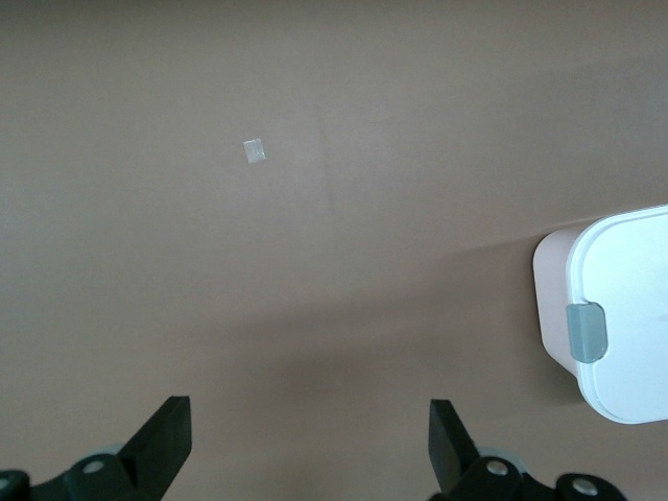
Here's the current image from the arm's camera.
Q: i need the depth for the clip at pixel (x=587, y=332)
(in inches)
A: 17.1 inches
Q: Along the viewing direction, how far away is pixel (x=292, y=377) (inches)?
A: 23.0 inches
Q: Could you estimate how far pixel (x=144, y=219) is from the camera (inches)?
A: 21.9 inches
Q: distance from camera to pixel (x=324, y=317) (inches)?
A: 22.7 inches
